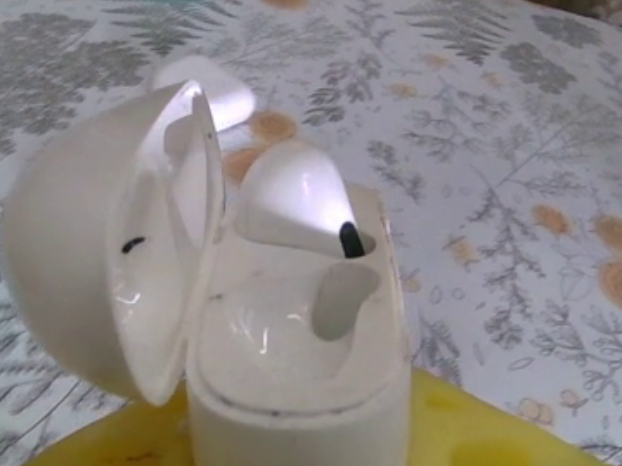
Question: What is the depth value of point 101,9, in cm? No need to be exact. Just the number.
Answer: 45

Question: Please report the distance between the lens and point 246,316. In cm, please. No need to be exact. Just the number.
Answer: 7

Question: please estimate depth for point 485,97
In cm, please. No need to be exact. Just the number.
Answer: 46

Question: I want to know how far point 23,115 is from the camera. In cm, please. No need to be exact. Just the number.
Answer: 36

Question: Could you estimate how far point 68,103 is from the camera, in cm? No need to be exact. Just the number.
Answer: 37

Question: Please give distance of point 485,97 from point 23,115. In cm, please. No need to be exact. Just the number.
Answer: 30

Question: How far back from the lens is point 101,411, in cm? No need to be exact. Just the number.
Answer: 25

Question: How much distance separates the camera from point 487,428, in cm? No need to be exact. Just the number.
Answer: 7

